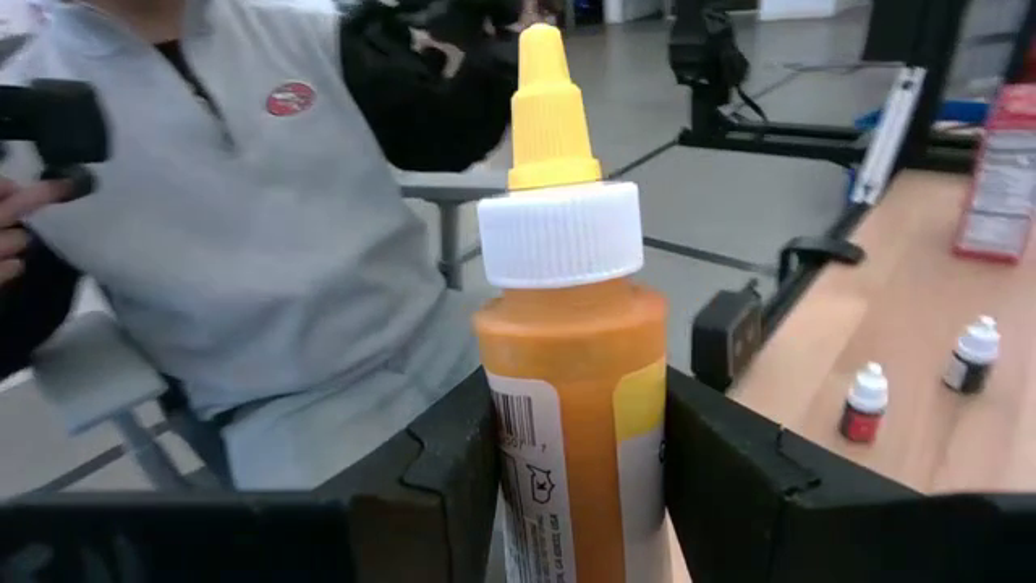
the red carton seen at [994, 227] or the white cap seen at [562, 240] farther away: red carton
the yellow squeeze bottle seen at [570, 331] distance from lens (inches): 3
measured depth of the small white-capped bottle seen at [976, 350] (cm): 30
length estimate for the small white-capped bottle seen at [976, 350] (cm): 5
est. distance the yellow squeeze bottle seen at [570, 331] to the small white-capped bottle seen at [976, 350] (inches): 13
